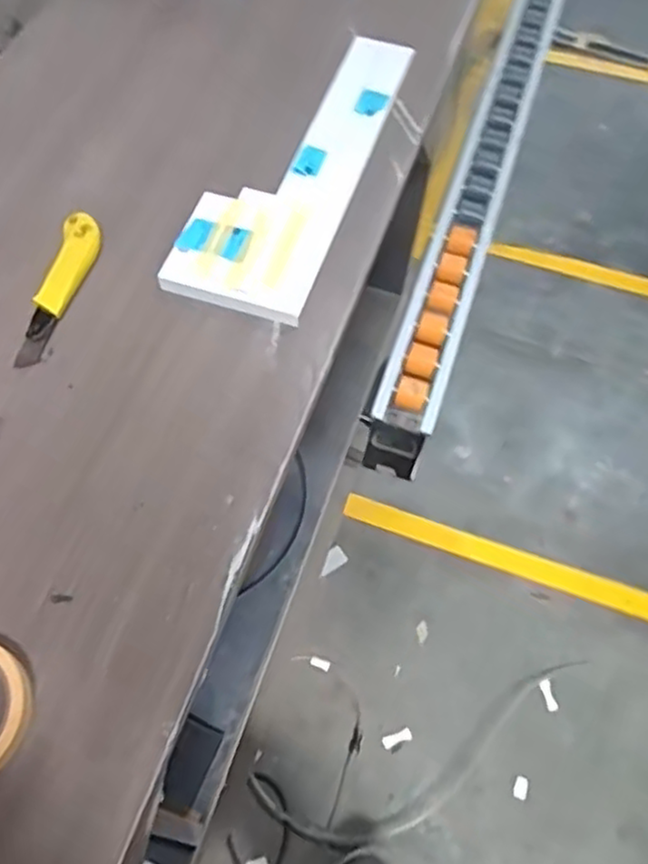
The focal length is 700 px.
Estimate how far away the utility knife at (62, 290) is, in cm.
64.6
